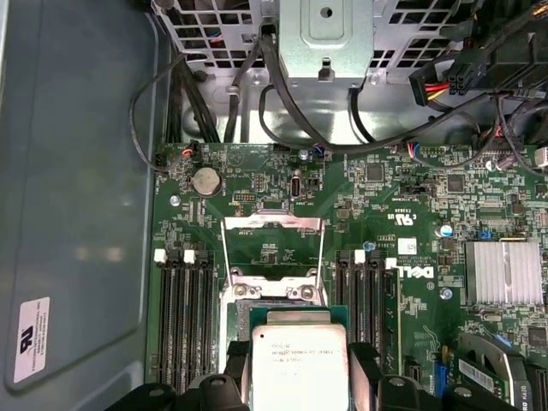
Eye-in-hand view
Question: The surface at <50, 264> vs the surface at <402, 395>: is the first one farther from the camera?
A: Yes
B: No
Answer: A

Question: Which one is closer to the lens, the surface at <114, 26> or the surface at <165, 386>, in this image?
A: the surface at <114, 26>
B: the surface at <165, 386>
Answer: B

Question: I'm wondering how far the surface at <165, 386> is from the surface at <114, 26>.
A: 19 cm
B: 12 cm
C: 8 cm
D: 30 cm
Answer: A

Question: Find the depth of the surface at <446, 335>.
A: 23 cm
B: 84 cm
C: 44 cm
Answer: A

